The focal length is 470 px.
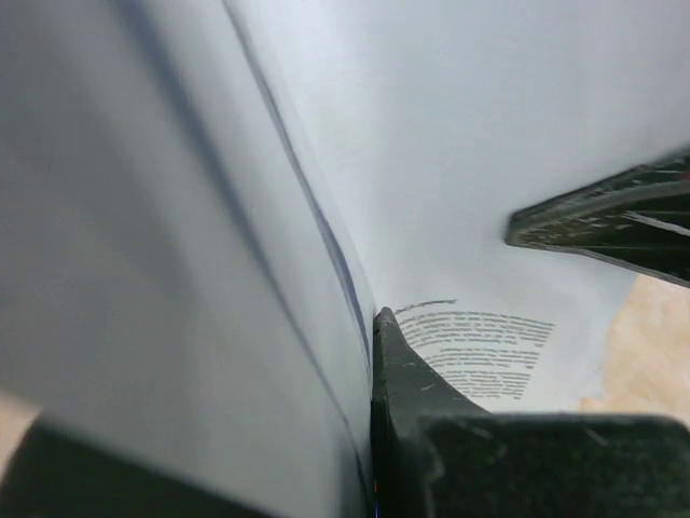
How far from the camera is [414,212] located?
0.12 metres

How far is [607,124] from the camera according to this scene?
135 mm

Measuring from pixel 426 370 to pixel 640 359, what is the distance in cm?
34.2

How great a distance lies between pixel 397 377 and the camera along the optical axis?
88 millimetres

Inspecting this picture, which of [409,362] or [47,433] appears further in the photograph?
[409,362]

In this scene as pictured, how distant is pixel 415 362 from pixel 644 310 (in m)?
0.36

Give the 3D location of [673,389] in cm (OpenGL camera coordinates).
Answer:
(25.5, -10.1, -34.5)

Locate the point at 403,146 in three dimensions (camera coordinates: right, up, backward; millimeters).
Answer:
(14, 27, -113)

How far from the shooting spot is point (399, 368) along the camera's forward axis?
92mm

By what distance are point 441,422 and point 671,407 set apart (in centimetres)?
40.3

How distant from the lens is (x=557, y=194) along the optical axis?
0.14 m

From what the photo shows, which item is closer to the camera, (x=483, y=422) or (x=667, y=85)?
(x=483, y=422)

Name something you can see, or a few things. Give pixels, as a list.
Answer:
- sheets (229, 269)

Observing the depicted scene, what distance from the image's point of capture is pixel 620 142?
13.6 centimetres

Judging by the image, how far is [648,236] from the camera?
0.499ft

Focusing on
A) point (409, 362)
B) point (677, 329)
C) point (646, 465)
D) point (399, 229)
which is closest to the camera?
point (646, 465)

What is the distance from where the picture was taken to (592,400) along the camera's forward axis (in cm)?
32.9
